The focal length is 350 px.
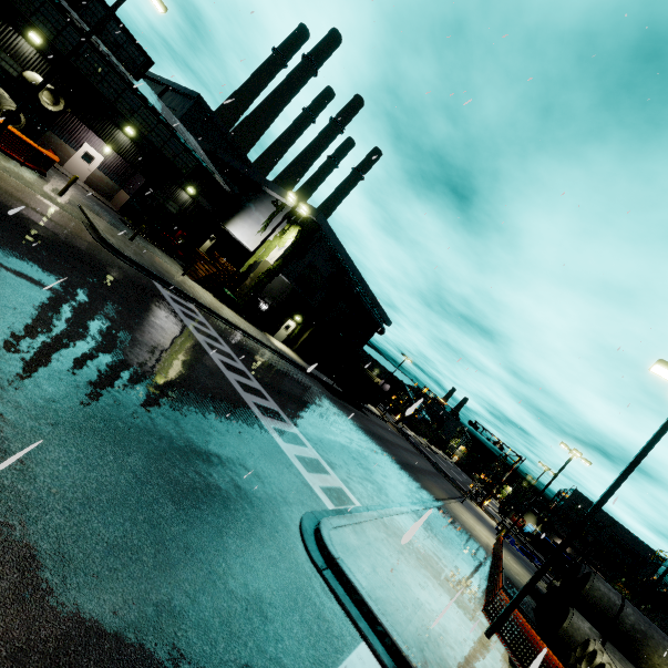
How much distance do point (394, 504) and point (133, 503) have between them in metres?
13.4

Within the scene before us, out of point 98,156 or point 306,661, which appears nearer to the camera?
point 306,661

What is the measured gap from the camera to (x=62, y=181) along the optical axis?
22370mm

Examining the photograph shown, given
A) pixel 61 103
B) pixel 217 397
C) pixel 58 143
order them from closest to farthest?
pixel 217 397 → pixel 61 103 → pixel 58 143

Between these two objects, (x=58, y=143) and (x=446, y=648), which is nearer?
(x=446, y=648)

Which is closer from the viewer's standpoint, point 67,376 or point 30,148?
point 67,376

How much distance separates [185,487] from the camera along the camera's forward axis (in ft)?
21.0

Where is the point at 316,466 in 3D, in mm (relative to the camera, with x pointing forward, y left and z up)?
(12674, 619, -4813)

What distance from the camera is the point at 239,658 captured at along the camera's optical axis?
14.4ft

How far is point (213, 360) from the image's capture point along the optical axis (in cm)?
1436

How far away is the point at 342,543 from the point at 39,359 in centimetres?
745

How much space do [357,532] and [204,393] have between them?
5.94 m

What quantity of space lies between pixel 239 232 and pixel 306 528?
29458mm

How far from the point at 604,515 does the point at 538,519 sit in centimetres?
1232

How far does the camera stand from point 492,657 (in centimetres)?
925

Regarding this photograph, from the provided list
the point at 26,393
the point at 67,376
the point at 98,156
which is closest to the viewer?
the point at 26,393

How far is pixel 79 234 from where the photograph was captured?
15.5 meters

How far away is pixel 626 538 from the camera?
6887 cm

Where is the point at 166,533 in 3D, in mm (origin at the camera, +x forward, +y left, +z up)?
(5220, 2457, -2951)

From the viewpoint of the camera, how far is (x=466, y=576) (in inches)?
554

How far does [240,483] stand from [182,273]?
2275cm

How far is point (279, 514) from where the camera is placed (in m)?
8.02

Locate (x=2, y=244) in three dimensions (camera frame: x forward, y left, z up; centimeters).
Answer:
(930, 845, 227)
